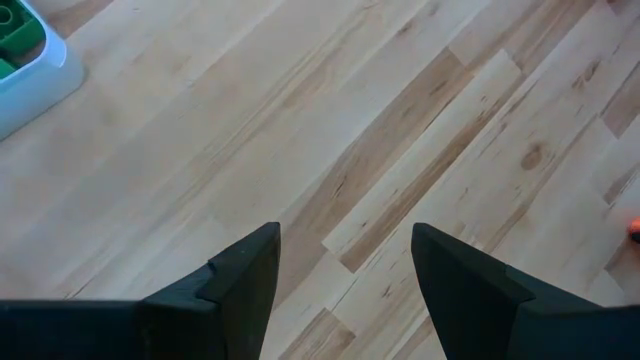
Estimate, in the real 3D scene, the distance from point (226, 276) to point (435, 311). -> Around 5.8 cm
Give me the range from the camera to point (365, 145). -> Around 30.8 cm
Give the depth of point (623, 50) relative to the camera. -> Around 37.6 cm
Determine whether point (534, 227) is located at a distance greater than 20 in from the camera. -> No
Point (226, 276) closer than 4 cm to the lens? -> No
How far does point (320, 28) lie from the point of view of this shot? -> Around 29.9 cm
